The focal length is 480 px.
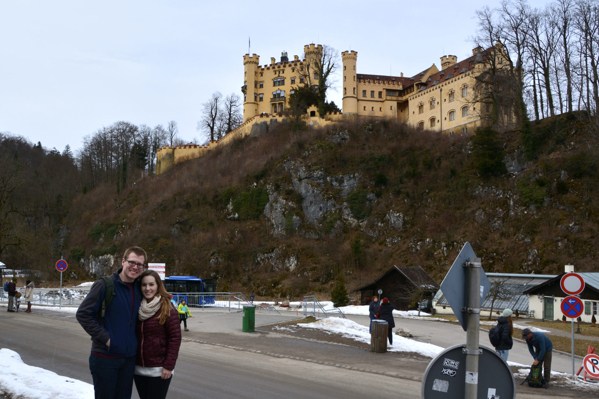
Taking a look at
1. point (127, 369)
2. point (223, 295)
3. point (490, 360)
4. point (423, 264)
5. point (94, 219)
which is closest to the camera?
point (490, 360)

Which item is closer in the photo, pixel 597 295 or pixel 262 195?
pixel 597 295

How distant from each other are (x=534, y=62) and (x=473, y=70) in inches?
456

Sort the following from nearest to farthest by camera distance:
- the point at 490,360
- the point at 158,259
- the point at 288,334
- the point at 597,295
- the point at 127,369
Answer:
the point at 490,360 < the point at 127,369 < the point at 288,334 < the point at 597,295 < the point at 158,259

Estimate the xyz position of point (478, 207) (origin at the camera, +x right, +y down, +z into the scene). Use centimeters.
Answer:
(1885, 83, 5103)

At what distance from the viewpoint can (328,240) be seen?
56094mm

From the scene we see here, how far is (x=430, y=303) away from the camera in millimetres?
40188

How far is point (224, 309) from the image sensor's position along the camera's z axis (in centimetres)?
3200

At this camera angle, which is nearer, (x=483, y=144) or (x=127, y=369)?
(x=127, y=369)

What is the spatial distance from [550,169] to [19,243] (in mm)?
48579

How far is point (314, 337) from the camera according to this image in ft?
58.4

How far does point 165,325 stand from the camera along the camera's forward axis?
501 centimetres

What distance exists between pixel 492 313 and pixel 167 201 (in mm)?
45974

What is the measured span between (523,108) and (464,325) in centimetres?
5510

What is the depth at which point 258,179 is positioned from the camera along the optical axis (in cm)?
6475

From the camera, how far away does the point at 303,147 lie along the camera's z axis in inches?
2547

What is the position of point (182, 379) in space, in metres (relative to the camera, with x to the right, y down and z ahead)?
(-2.44, 3.77, 10.16)

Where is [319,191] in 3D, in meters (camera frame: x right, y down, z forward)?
(2.43, -0.94, 59.66)

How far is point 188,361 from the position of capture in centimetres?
1243

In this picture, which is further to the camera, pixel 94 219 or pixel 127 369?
pixel 94 219

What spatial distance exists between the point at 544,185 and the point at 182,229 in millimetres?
42730

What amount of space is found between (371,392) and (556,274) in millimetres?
37653

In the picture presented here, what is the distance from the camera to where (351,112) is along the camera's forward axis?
257ft
